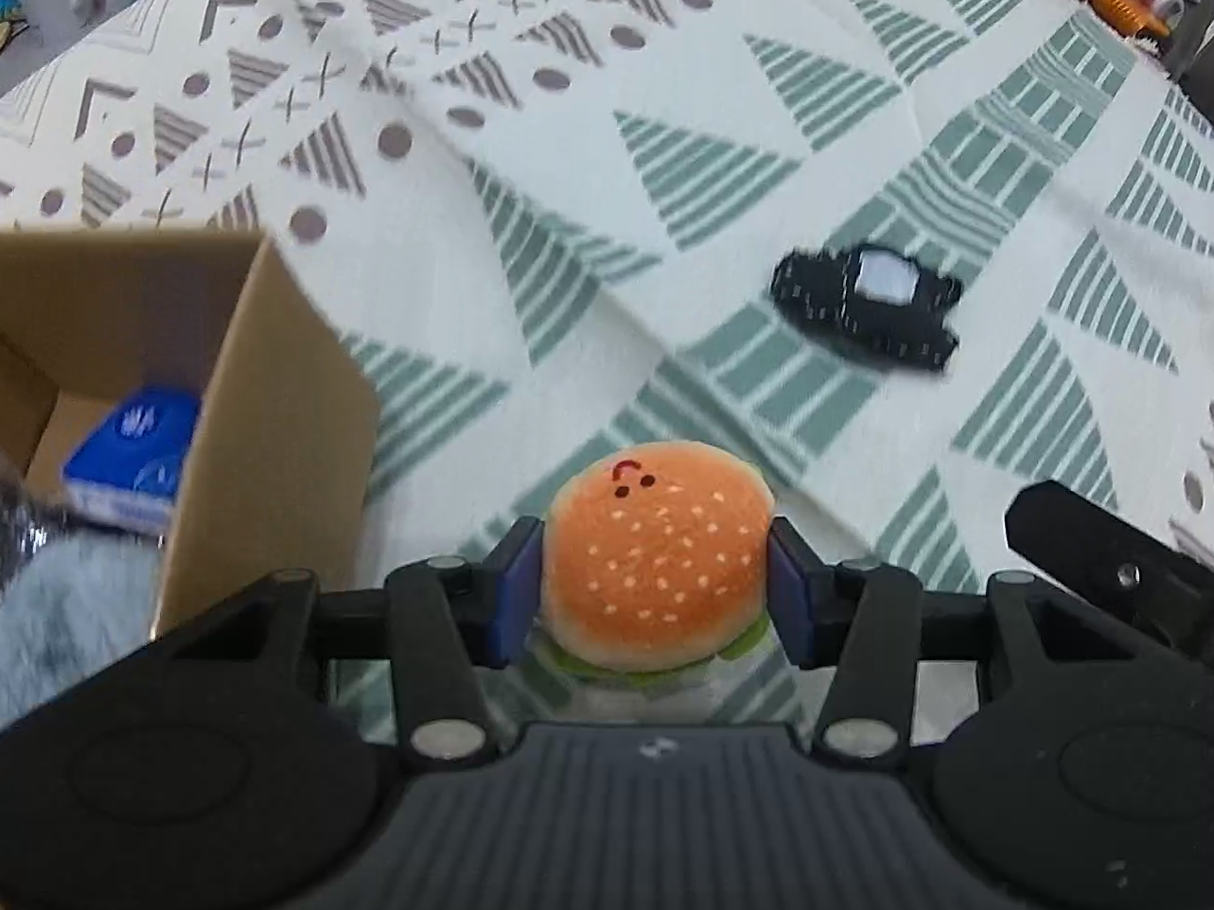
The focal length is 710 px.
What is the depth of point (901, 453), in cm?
21.3
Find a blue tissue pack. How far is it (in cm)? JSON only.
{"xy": [123, 470], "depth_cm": 15.6}
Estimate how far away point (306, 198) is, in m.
0.250
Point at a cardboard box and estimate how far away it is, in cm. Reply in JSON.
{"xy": [96, 321], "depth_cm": 16.0}
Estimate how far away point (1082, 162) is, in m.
0.304
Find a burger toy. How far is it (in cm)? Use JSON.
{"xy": [654, 547], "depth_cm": 13.4}
